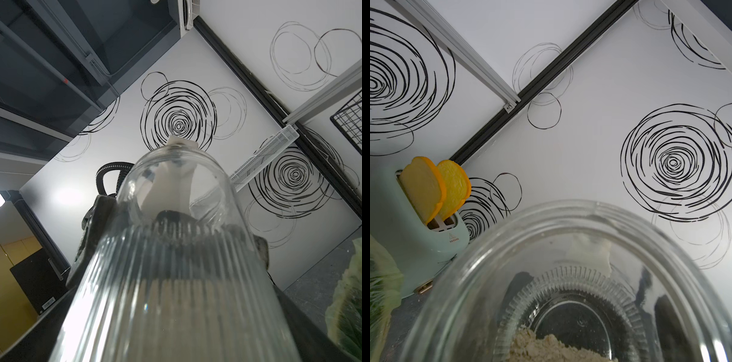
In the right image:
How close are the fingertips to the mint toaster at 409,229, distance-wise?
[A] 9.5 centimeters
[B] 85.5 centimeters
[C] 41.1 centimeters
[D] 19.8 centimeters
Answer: C
